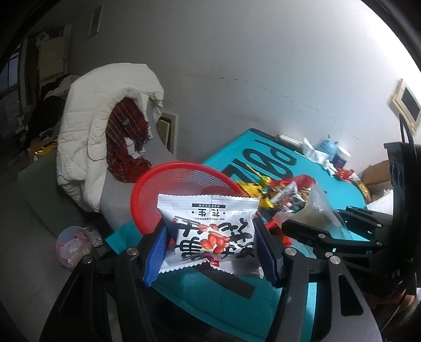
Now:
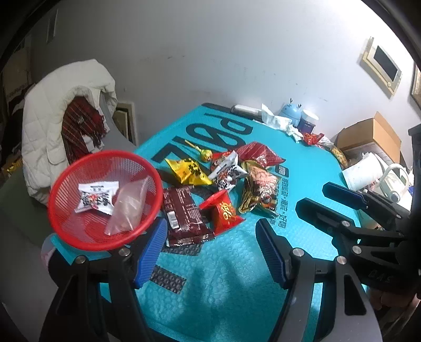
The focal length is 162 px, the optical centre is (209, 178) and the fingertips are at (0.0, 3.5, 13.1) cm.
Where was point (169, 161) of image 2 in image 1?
[238, 182]
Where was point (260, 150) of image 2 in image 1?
[309, 182]
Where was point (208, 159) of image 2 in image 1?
[267, 185]
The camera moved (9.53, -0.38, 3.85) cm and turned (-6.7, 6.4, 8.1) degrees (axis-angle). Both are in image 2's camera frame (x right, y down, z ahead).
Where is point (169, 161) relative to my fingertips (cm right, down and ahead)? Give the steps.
Match in image 1: (238, 182)
Lens distortion: small
With the camera's turn undone = (238, 182) rotated by (6.7, -6.4, -8.1) degrees = (219, 160)
Disparity in x = 219 − 169 = 50 px
Pixels from centre = 219 − 209 = 10 px
Depth = (focal length × move right − pixels from centre × move ahead) ÷ disparity = (162 × 9.53 − 10 × 3.85) ÷ 50 = (1543.86 − 38.5) ÷ 50 = 1505.36 ÷ 50 = 30.1 cm
Right of the camera ≈ -7.8 cm
Down from the camera ≈ -3.1 cm
Offset = (right, down, depth) − fingertips = (-7.8, -3.1, 30.1) − (0.0, 3.5, 13.1) = (-7.8, -6.6, 17.0) cm
Between the fingers? no
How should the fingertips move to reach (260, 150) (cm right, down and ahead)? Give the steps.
Match in image 1: (309, 182)
Lens distortion: too large to triangulate
Estimated depth ≈ 32.5 cm
Right of the camera ≈ 10.6 cm
Down from the camera ≈ -5.8 cm
Offset = (right, down, depth) − fingertips = (10.6, -5.8, 32.5) − (0.0, 3.5, 13.1) = (10.6, -9.3, 19.4) cm
Between the fingers? no
